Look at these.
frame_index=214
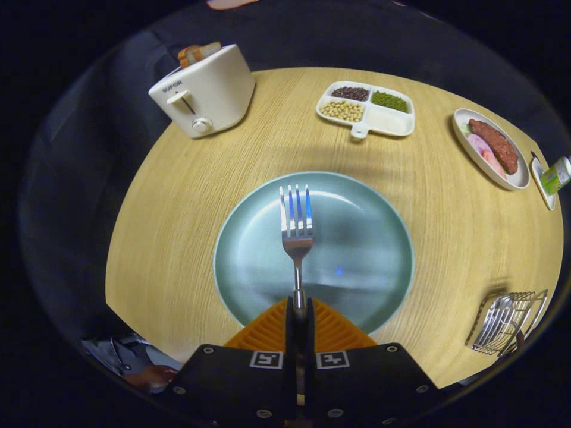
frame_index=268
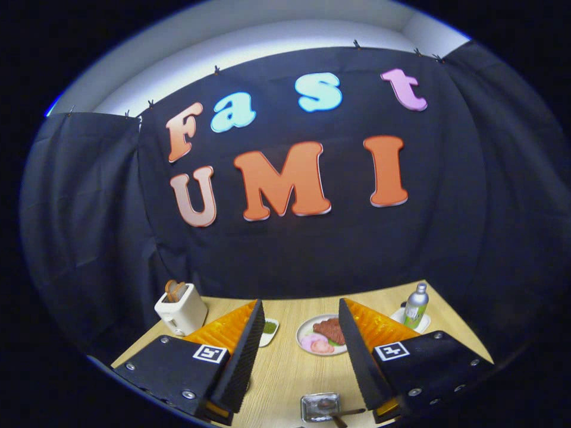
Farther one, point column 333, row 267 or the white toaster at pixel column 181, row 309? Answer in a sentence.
As for point column 333, row 267 and the white toaster at pixel column 181, row 309, the farther away is point column 333, row 267.
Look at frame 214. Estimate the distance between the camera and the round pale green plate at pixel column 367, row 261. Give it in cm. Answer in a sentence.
The distance from the camera to the round pale green plate at pixel column 367, row 261 is 18.1 cm.
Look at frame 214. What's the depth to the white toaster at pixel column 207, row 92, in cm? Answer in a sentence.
As far as I can tell, the white toaster at pixel column 207, row 92 is 21.3 cm from the camera.
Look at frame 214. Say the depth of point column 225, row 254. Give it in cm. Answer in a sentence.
Seen from the camera, point column 225, row 254 lies at a depth of 20.2 cm.
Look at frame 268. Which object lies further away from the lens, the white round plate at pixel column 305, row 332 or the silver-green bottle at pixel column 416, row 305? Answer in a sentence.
Measured from the camera, the farther of the white round plate at pixel column 305, row 332 and the silver-green bottle at pixel column 416, row 305 is the white round plate.
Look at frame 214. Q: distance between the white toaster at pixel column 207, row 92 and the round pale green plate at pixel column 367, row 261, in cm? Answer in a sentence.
The real-world distance between the white toaster at pixel column 207, row 92 and the round pale green plate at pixel column 367, row 261 is approximately 33.0 cm.
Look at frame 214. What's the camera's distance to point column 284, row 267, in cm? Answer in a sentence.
The depth of point column 284, row 267 is 20.1 cm.
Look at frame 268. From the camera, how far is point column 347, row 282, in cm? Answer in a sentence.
Point column 347, row 282 has a depth from the camera of 77.1 cm.
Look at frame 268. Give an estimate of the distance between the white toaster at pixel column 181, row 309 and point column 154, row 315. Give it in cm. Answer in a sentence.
The distance of the white toaster at pixel column 181, row 309 from point column 154, row 315 is about 68.0 cm.
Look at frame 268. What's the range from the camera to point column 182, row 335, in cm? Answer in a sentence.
Point column 182, row 335 has a depth from the camera of 48.0 cm.
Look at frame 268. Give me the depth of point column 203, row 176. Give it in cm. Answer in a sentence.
Relative to the camera, point column 203, row 176 sits at a depth of 83.2 cm.
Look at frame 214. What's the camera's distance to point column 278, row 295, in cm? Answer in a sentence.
Point column 278, row 295 has a depth from the camera of 19.0 cm.
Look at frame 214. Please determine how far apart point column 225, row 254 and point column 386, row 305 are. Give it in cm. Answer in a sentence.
Point column 386, row 305 lies at a distance from point column 225, row 254 of about 17.9 cm.
